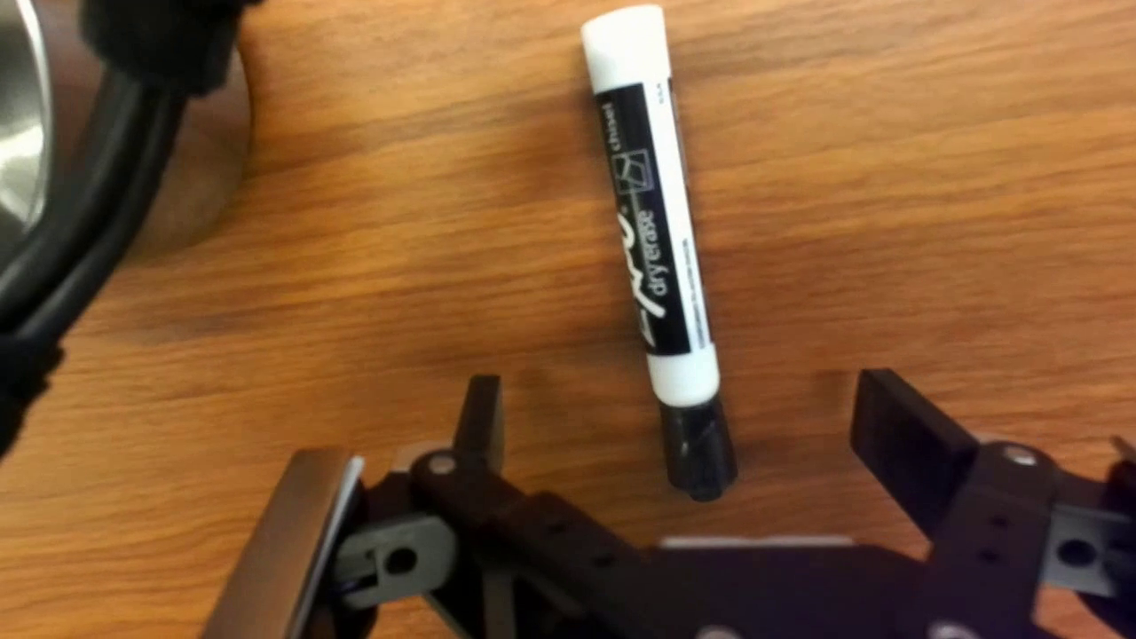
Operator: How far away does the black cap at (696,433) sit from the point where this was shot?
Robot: around 16.5 cm
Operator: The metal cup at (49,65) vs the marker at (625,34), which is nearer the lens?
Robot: the metal cup
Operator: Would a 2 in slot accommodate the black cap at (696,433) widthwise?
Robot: yes
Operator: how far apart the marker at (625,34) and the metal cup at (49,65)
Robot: around 10.5 cm
